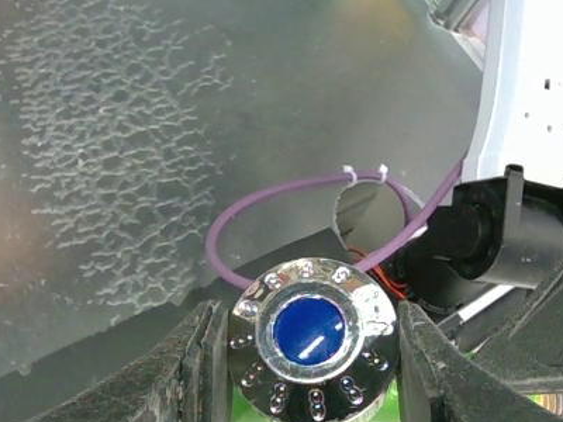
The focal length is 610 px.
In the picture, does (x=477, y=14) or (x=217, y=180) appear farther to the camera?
(x=477, y=14)

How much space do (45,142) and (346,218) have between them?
0.23 m

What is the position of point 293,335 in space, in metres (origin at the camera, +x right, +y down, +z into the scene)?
(0.003, 0.026, 0.128)

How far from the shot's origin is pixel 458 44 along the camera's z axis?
2.278ft

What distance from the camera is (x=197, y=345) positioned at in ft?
0.37

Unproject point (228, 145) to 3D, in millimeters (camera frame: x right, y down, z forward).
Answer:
(-41, -52, 504)

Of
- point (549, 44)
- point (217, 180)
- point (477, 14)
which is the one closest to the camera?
point (549, 44)

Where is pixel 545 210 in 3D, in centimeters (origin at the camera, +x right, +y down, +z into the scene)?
(17.2, 0.0, 38.4)

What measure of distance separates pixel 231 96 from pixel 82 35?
0.417 ft

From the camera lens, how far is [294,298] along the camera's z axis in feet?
0.43

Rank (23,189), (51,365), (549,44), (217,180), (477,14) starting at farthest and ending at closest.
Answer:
1. (477,14)
2. (217,180)
3. (23,189)
4. (549,44)
5. (51,365)

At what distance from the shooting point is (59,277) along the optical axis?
0.40 meters

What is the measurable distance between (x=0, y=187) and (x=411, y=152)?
345 mm

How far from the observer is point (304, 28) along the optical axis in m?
0.61

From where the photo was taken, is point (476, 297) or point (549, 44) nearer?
point (549, 44)

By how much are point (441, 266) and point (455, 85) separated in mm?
288

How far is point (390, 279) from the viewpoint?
1.563ft

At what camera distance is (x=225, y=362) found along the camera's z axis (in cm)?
10.5

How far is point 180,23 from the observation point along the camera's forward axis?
1.843ft

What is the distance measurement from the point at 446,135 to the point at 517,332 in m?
0.46

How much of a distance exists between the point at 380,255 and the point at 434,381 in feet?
1.25

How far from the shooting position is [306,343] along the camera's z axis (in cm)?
12.7

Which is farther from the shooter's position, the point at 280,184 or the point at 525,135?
the point at 280,184
